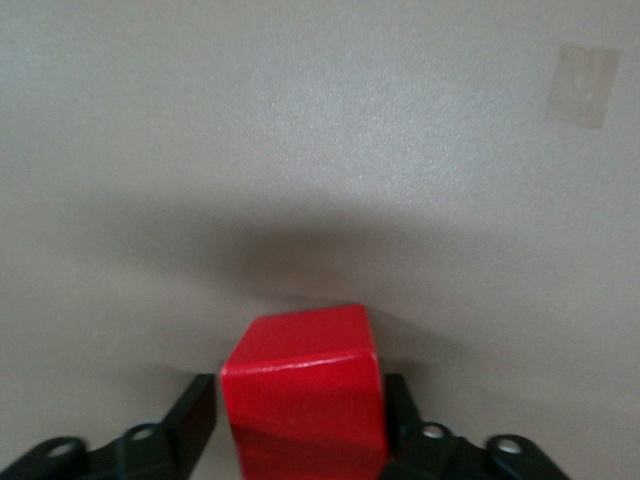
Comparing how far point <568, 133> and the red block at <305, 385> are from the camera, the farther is point <568, 133>.
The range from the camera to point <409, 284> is 16cm.
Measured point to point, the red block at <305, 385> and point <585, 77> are 15cm apart.
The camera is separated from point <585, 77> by 14cm.
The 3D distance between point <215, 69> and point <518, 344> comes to 16cm.
